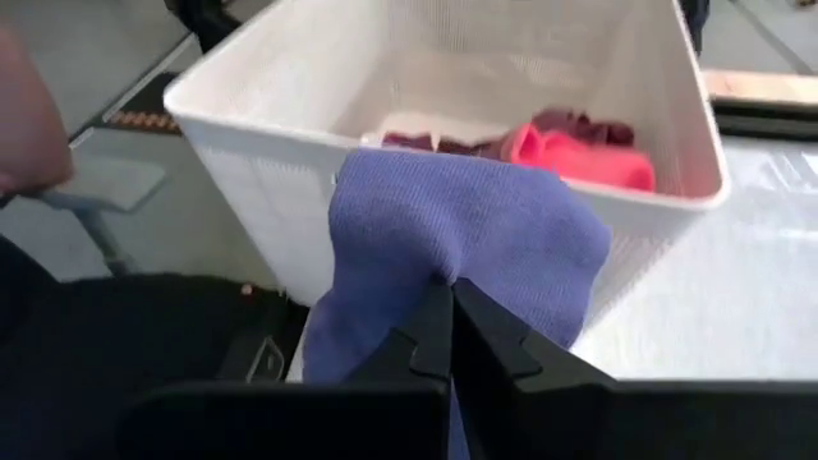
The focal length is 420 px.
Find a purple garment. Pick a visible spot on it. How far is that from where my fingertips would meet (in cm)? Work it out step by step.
Where the fingertips would meet: at (446, 301), depth ~ 10.9 cm
Purple garment: at (447, 217), depth ~ 10.6 cm
Forward = object depth - fingertip depth = 10.6 - 10.9 = -0.3 cm
Right of the fingertips ~ 0.0 cm
Down from the fingertips ~ -2.2 cm
Straight-line distance = sqrt(forward**2 + right**2 + down**2) = sqrt((-0.3)**2 + 0.0**2 + (-2.2)**2) = 2.2 cm
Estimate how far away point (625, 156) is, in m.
0.241
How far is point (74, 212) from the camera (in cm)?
64.0
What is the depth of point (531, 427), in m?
0.051
